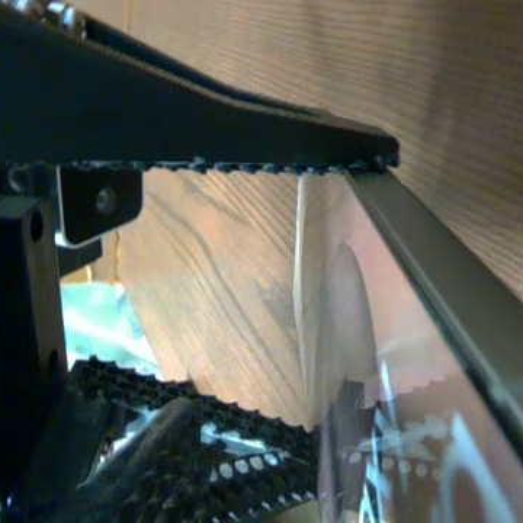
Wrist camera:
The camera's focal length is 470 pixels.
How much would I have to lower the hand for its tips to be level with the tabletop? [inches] 4.1 inches
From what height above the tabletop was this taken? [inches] 6.0 inches
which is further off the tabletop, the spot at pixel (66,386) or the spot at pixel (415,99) The spot at pixel (66,386)
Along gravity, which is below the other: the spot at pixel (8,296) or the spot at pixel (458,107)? The spot at pixel (458,107)
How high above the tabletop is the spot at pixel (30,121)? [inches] 5.9 inches
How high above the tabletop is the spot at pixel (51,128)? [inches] 5.8 inches
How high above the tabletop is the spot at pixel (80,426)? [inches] 5.5 inches
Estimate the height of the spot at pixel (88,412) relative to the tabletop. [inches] 5.4 inches
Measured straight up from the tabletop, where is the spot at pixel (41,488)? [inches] 5.9 inches
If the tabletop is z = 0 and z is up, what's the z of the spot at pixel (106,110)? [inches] 5.6 inches
